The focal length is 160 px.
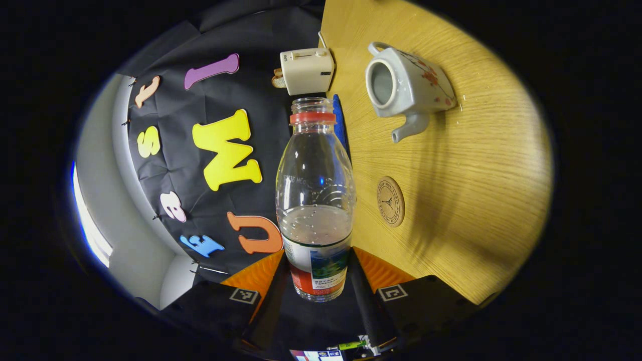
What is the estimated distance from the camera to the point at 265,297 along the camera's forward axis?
0.062 m

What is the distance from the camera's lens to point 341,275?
0.114m

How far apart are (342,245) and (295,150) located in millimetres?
77

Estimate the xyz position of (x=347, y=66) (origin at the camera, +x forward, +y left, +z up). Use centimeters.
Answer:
(29.0, -6.7, 32.9)

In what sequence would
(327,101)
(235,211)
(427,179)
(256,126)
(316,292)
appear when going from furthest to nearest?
1. (235,211)
2. (256,126)
3. (427,179)
4. (316,292)
5. (327,101)

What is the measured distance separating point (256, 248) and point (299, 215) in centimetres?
86.1

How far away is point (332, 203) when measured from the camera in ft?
0.299

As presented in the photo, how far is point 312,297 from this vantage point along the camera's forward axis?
0.371 feet

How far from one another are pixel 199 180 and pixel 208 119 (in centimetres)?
33.9

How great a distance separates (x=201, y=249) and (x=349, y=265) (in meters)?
1.136

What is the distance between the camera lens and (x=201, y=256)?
2.563 ft

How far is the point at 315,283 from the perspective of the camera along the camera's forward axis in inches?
4.16

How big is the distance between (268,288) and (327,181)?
0.268ft

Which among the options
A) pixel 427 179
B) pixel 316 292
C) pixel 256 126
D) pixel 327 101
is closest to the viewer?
pixel 327 101

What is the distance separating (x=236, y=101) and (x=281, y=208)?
0.671 m

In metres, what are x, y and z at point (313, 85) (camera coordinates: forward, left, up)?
(0.415, 0.022, 0.350)

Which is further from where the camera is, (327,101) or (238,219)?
(238,219)

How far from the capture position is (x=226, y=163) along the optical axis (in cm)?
59.2

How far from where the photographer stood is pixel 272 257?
115mm

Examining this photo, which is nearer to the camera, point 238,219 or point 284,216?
point 284,216

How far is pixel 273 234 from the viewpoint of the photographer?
0.745 meters

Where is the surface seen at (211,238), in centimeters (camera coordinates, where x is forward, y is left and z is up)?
(75.0, 65.0, -36.9)
